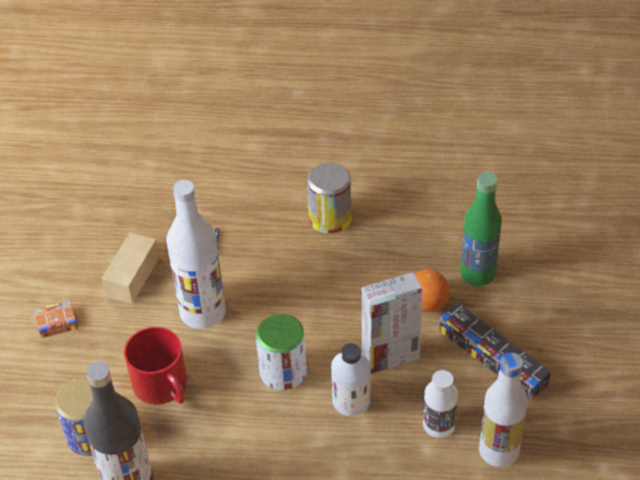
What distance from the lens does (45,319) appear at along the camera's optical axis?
2.141 meters

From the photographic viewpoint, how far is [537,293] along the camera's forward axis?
217.8cm

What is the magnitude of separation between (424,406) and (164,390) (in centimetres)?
40.5

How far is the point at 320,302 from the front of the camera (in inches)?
85.76

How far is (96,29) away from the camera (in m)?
2.645

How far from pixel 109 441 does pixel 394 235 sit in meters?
0.691

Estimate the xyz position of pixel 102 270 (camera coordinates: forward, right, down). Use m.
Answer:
(2.236, -0.372, 0.052)

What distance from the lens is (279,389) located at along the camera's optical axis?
6.761ft

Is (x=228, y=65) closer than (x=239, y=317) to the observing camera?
No

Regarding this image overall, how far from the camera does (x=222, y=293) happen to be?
2.129 meters

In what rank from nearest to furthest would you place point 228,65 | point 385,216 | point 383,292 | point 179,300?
point 383,292 < point 179,300 < point 385,216 < point 228,65

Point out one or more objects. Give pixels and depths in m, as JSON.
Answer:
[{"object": "box", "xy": [130, 268], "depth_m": 2.175}]

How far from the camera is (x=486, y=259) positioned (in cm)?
213.9

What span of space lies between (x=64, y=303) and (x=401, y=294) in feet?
1.908

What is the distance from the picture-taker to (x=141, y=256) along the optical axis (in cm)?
219.1

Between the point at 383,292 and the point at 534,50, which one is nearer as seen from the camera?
the point at 383,292

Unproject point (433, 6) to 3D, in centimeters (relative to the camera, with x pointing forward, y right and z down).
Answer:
(266.3, 23.1, -47.5)

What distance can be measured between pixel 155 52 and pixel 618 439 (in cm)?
119.5
